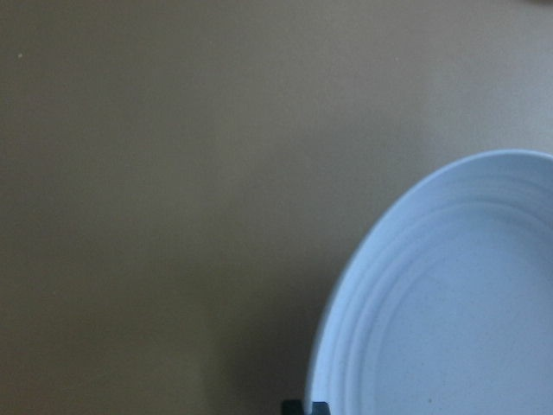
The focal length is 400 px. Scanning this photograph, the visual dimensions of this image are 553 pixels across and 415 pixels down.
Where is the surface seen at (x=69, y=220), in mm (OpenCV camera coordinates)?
(-104, 6, 201)

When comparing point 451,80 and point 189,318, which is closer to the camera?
point 189,318

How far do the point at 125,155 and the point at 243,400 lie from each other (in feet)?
0.474

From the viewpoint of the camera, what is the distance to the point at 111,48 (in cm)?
22.0

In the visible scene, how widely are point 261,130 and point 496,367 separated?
0.597ft

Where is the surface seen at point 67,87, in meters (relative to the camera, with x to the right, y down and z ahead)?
(-0.110, -0.064, 0.210)

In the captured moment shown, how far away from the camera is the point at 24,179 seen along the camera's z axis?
0.198 meters

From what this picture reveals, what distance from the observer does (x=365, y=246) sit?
18.4 centimetres

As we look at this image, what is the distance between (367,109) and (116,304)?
0.190 meters

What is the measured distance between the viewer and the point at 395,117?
0.882ft

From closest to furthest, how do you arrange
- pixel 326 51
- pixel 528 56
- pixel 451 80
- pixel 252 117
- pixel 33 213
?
pixel 33 213
pixel 252 117
pixel 326 51
pixel 451 80
pixel 528 56

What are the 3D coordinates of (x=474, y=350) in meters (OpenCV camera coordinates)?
(0.102, 0.073, 0.208)

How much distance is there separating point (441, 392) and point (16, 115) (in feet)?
0.835

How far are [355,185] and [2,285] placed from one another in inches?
7.75

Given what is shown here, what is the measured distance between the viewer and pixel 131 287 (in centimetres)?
20.6

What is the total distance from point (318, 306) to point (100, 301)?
11.7 cm

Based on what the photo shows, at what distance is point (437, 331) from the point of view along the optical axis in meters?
0.203

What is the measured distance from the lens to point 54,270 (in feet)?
0.644

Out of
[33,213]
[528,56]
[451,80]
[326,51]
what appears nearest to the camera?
[33,213]

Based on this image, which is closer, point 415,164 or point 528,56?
point 415,164

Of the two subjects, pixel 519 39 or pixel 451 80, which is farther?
pixel 519 39

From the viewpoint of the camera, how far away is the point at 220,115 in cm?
23.3

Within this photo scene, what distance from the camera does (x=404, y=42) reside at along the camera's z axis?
0.281m
